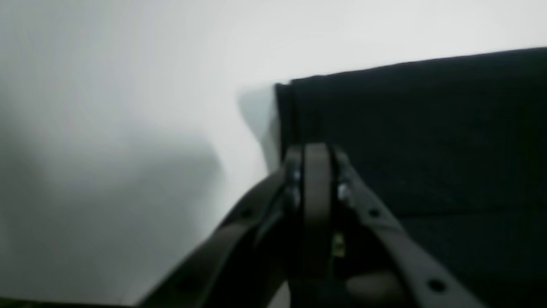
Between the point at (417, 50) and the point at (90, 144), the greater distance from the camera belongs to the point at (90, 144).
